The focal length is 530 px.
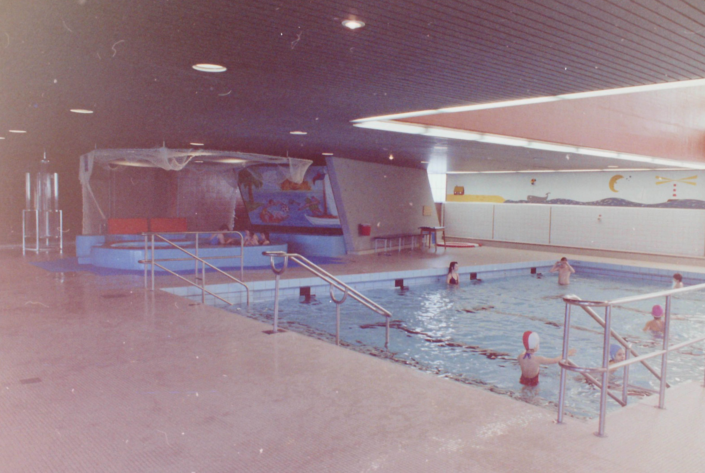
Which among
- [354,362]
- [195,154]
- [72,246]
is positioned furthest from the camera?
[72,246]

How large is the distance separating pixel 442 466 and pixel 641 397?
14.3ft

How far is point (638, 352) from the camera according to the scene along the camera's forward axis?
302 inches

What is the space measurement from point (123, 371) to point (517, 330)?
623 cm

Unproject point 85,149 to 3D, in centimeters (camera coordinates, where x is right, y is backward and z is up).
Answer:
(-679, -1338, 221)

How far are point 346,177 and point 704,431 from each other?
12505 millimetres

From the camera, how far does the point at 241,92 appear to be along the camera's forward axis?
6023mm

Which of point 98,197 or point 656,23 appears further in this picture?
point 98,197

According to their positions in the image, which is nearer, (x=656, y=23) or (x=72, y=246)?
(x=656, y=23)

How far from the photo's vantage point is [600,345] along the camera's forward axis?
25.5ft

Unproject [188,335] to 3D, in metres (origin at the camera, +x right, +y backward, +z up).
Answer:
(-1.65, -5.30, -1.00)

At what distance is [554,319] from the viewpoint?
9367 millimetres

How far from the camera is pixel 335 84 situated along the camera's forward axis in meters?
5.60

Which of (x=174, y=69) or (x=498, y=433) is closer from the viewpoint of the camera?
(x=498, y=433)

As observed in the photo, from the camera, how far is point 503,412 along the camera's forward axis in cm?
339

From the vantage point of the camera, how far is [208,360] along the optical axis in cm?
450

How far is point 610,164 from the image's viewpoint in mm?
15266

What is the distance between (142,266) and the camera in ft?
36.0

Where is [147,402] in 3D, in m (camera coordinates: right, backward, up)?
(-1.37, -3.52, -1.11)

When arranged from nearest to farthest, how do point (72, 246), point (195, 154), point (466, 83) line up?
point (466, 83), point (195, 154), point (72, 246)

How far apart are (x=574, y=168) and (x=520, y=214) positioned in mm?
3143

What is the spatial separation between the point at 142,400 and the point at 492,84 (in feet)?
14.4

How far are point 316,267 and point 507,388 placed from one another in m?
2.56
